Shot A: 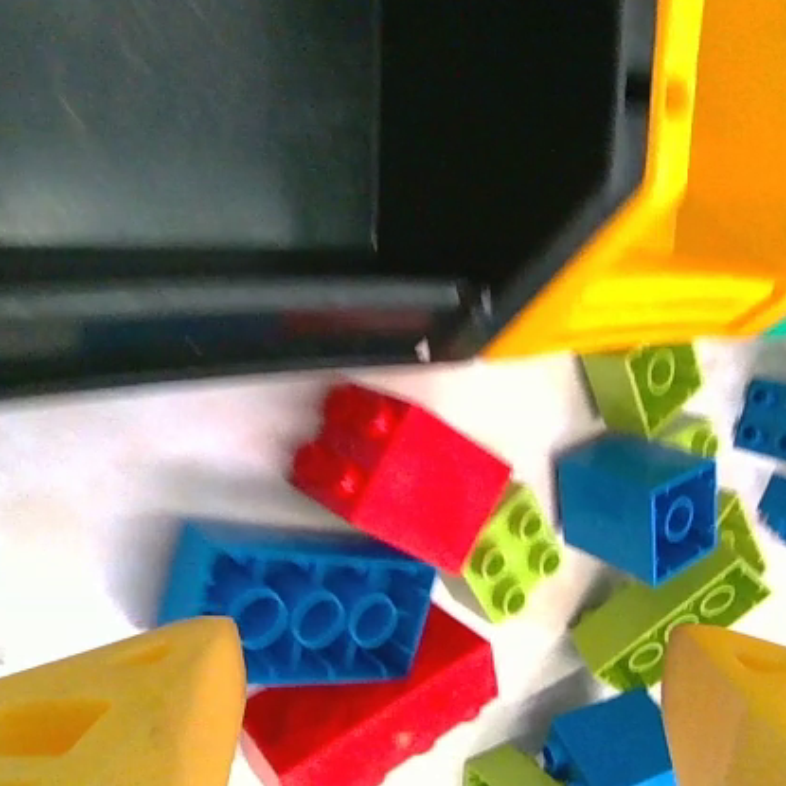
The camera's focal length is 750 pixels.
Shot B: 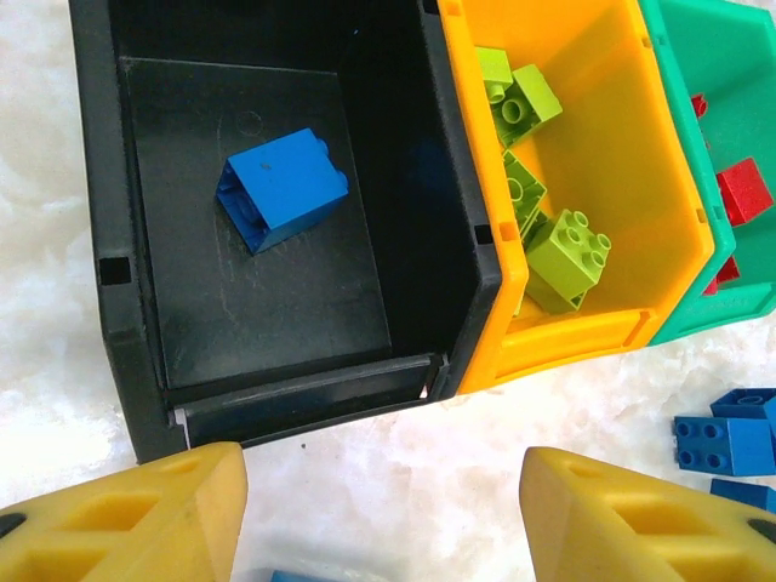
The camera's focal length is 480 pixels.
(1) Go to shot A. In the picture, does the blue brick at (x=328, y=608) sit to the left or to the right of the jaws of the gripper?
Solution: left
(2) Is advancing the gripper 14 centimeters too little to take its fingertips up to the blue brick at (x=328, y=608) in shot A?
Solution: no
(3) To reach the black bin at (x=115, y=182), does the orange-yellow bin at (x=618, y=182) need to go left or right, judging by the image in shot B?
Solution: left
